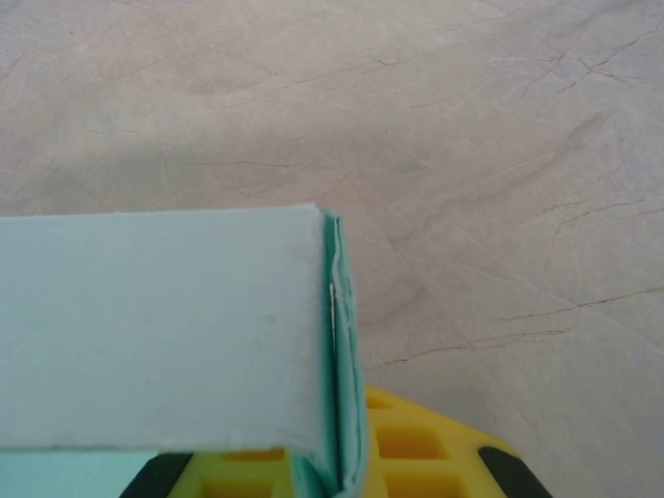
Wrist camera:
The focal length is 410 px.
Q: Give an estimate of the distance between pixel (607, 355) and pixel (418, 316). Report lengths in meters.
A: About 0.059 m.
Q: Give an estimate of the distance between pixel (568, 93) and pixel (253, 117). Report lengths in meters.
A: About 0.139 m.
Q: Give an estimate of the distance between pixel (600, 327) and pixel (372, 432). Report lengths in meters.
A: About 0.099 m.
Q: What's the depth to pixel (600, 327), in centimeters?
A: About 12.9 cm.
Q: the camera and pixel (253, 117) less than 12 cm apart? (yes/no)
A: No.
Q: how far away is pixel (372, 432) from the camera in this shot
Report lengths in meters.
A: About 0.069 m.
